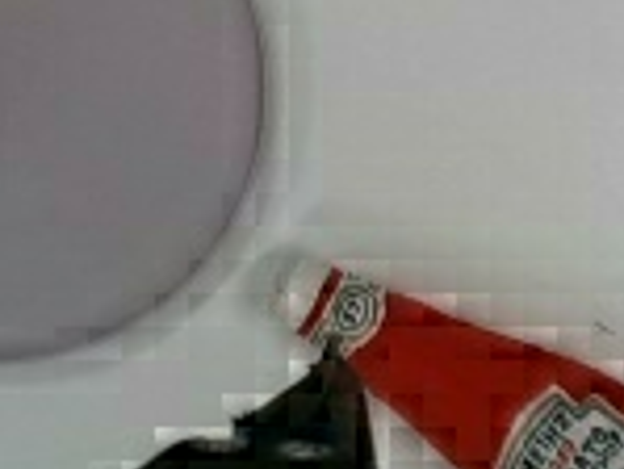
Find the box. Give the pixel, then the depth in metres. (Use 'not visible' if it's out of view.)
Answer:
not visible
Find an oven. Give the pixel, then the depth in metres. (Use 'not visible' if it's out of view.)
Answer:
not visible
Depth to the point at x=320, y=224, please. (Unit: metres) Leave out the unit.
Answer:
0.567
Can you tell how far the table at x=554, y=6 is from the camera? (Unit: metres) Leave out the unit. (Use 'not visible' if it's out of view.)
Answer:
0.572
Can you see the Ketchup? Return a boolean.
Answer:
True
